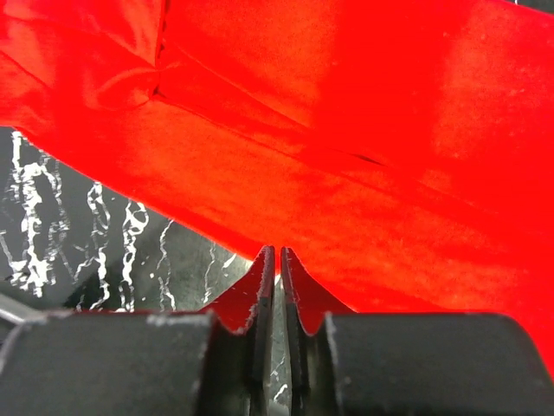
How far back from the lens is point (463, 89)? Answer: Close to 22.0 centimetres.
How far back from the lens is point (394, 107)? Answer: Close to 23.4 centimetres.
How far back from the lens is point (400, 172)? Answer: Close to 24.0 centimetres.
How far back from the lens is point (541, 156)? Answer: Close to 21.2 centimetres.
How far back from the lens is point (38, 344)? Answer: Close to 3.2 centimetres.
How far back from the lens is point (404, 127)? Answer: Close to 23.4 centimetres.
